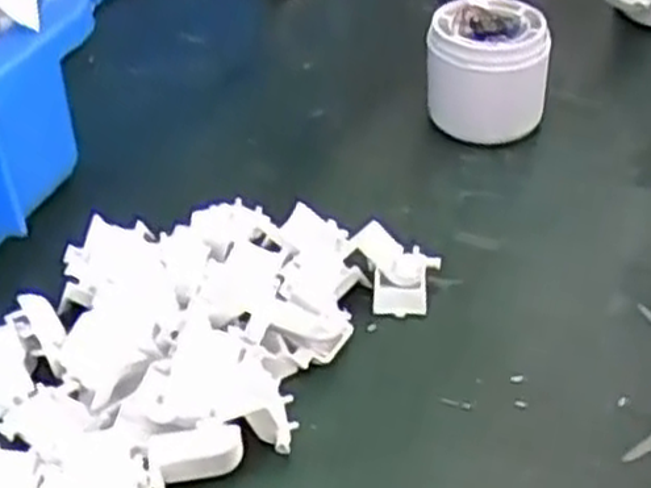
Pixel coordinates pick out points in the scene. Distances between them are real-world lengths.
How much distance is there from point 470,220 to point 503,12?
0.111 metres

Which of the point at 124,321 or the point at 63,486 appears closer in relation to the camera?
the point at 63,486

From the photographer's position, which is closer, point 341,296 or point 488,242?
point 341,296

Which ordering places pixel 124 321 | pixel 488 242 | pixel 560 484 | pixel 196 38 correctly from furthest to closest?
pixel 196 38 > pixel 488 242 > pixel 124 321 > pixel 560 484

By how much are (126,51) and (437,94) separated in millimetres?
192

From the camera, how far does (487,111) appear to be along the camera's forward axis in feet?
1.533

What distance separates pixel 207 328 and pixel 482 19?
21.1cm

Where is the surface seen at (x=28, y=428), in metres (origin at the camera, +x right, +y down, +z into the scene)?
(-0.101, 0.064, 0.340)

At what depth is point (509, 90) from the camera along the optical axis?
0.458 meters

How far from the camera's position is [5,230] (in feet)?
1.327

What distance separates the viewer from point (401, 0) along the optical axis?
1.962 feet

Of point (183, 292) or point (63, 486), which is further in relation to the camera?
point (183, 292)

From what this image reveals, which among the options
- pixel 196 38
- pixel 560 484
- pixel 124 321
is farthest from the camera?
pixel 196 38

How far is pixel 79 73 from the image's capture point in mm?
550

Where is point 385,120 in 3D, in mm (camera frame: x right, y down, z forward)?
(32, -62, 499)

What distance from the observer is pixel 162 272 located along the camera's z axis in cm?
38.4

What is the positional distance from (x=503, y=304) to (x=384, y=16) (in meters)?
0.261

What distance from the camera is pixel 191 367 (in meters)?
0.337

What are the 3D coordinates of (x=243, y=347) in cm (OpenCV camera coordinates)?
(-2.8, 3.8, 34.6)

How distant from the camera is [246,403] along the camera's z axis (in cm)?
32.4

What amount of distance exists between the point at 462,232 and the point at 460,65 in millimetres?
82

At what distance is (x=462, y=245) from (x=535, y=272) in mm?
35

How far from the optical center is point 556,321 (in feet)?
1.253
